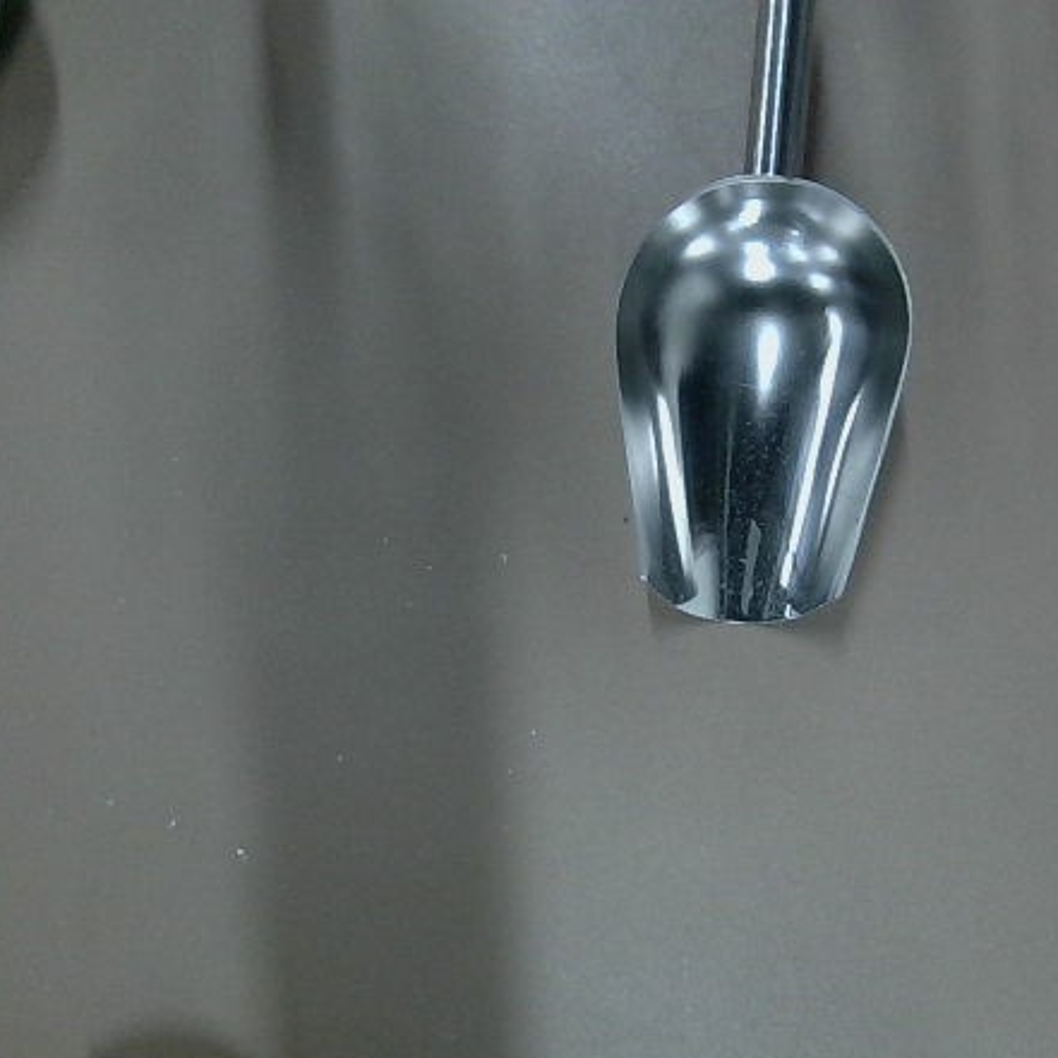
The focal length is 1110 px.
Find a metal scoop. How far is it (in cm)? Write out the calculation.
Position in the image: (764, 433)
Edges: (617, 311), (910, 311)
Span in the image = 910 - 617 = 293 px
True span ~ 9.4 cm
Depth = focal length * true span / span in the image = 1110 * 9.4 / 293 = 35.6 cm
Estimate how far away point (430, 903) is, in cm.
39.4
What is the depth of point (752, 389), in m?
0.368
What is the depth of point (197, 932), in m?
0.396
